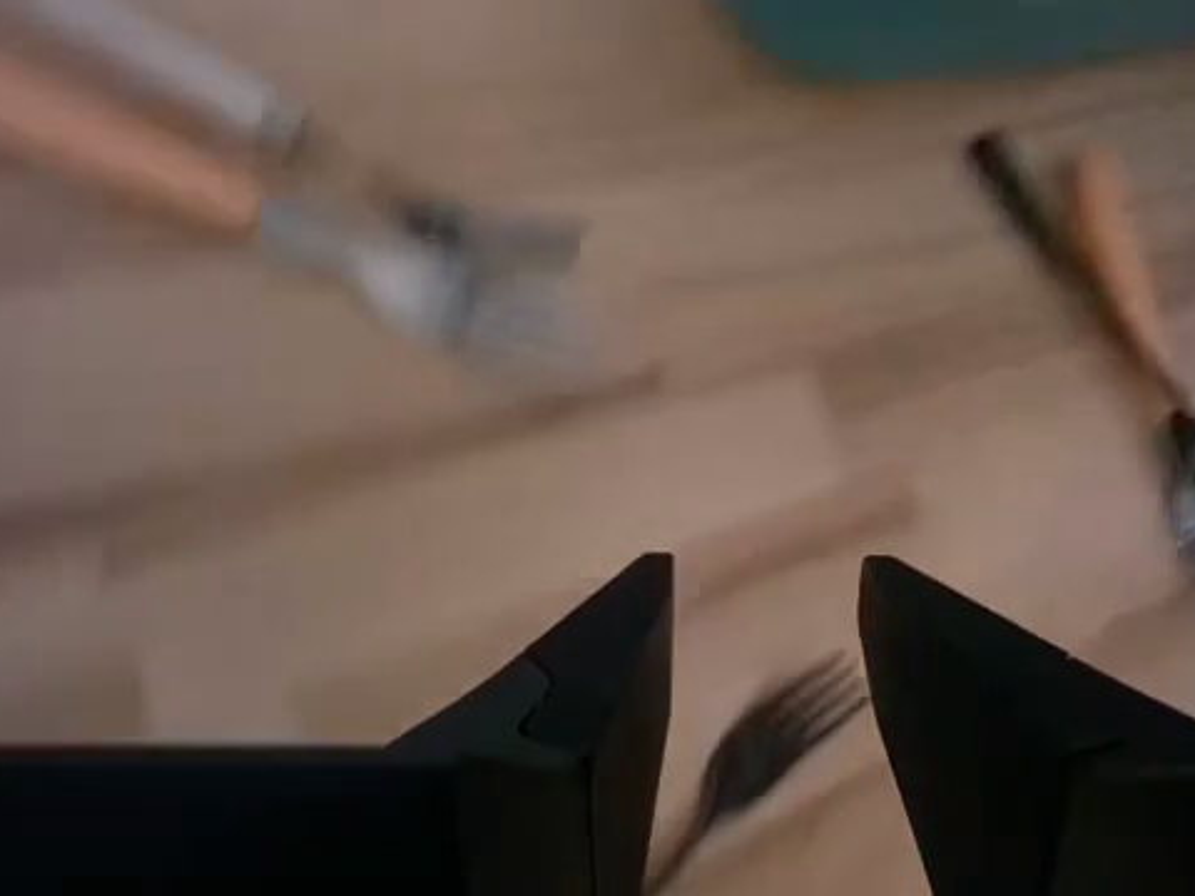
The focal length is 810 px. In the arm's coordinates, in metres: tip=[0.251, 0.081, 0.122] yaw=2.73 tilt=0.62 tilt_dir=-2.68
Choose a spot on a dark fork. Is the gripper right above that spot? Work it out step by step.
Dark fork: pixel (807, 708)
Going straight down, the gripper lands at: (547, 571)
Error right in the image ≈ 0.086 m
Error up in the image ≈ -0.045 m
Image right, in the arm's axes = (cos(yaw), sin(yaw)) = (cos(2.73), sin(2.73)) = (-0.916, 0.400)
Image up, in the arm's axes = (-sin(yaw), cos(yaw)) = (-0.400, -0.916)
Move = error right × image right + error up × image up = 0.086 × (-0.916, 0.400) + (-0.045) × (-0.400, -0.916) = (-0.061, 0.076) m
Target = tip + move = (0.251, 0.081) + (-0.061, 0.076) = (0.190, 0.157) m
Distance to move = √((-0.061)² + 0.076²) = 0.097 m
Lined up (within 0.02 m)? 0.097 ≥ 0.02, so no
